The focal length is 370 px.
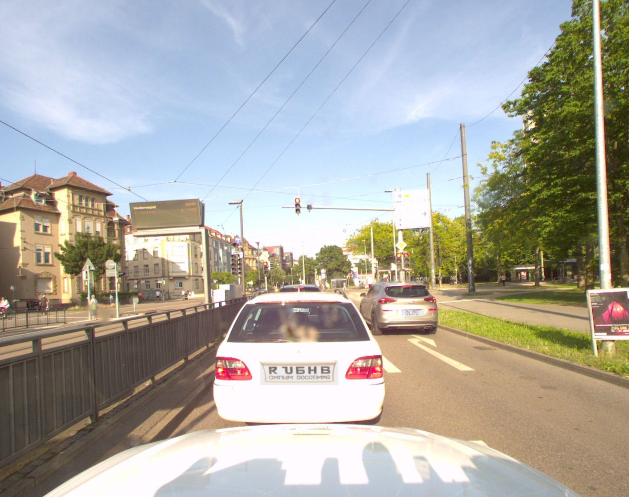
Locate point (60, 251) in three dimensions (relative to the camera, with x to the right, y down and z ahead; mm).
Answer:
(-33223, 489, 46523)

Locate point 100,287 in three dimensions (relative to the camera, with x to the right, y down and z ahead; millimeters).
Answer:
(-30044, 5393, 49627)

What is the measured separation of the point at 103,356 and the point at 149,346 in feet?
3.87

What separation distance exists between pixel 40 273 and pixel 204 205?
4747cm

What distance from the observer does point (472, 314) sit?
45.2 feet

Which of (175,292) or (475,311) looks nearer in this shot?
(475,311)

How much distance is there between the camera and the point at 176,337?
584 cm

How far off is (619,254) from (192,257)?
237 ft

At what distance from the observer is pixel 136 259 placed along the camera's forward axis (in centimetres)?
7716

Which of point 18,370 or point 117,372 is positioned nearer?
point 18,370

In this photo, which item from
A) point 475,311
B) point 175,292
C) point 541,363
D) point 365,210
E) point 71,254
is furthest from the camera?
point 175,292

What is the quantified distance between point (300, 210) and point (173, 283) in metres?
61.8

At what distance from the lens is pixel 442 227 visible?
50739mm

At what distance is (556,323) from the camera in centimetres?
1066

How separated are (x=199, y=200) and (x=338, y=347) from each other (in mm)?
6378

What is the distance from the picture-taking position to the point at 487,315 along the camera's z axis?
44.8 feet

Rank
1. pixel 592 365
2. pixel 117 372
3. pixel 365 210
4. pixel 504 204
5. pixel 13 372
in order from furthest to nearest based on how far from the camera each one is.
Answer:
pixel 504 204 > pixel 365 210 > pixel 592 365 > pixel 117 372 > pixel 13 372

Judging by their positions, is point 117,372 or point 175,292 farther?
point 175,292

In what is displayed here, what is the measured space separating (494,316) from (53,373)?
13316 millimetres

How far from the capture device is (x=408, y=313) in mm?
10555

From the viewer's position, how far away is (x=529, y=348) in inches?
306

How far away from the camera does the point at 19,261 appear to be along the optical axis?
4240 centimetres

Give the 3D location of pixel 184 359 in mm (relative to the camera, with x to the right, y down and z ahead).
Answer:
(-2346, 1951, 6284)
